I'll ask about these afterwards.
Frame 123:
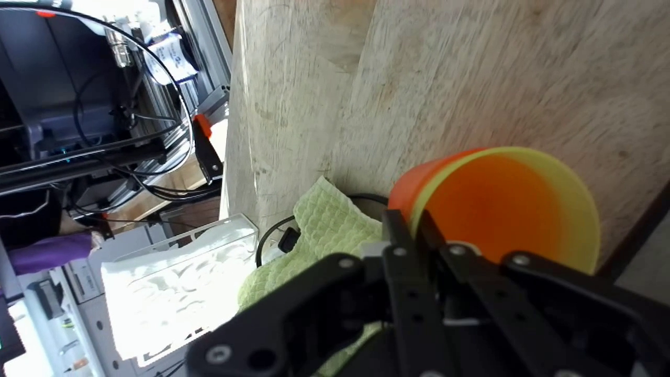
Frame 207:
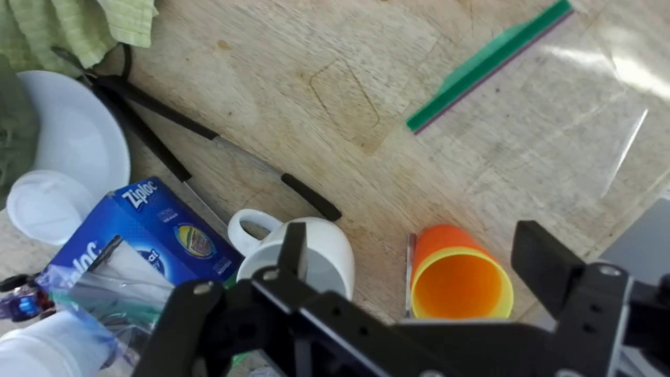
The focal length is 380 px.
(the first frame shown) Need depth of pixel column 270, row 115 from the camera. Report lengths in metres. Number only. 0.387
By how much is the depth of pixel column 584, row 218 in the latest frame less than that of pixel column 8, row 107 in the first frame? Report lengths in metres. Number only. 0.230
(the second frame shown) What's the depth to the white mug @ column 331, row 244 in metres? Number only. 0.321
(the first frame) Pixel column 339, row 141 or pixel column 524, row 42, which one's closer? pixel column 524, row 42
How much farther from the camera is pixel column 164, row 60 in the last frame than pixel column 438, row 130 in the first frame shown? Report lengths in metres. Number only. 0.127
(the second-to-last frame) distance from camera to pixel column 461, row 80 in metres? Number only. 0.235
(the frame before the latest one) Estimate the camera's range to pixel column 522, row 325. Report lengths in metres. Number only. 0.085
